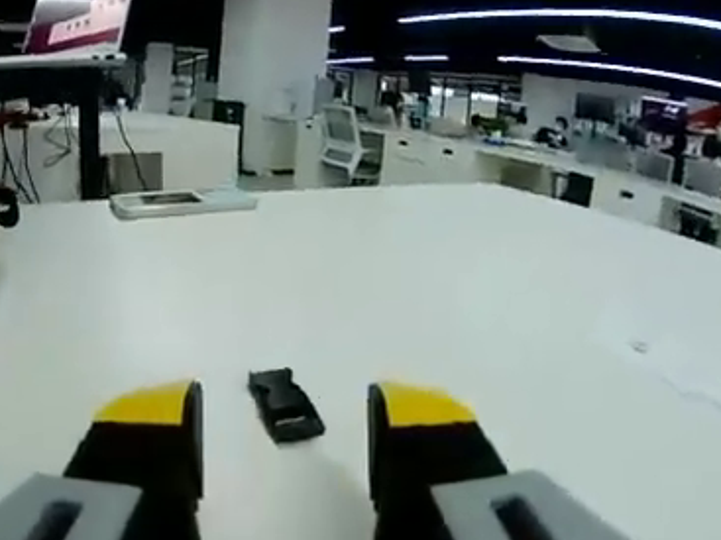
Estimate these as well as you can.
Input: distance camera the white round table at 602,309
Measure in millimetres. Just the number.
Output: 289
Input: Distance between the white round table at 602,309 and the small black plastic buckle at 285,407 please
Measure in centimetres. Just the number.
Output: 26
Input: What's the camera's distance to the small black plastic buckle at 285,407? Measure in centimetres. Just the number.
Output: 15
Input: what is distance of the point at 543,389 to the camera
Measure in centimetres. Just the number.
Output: 19
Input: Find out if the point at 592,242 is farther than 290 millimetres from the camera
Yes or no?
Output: Yes.
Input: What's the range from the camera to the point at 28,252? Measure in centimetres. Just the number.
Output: 25
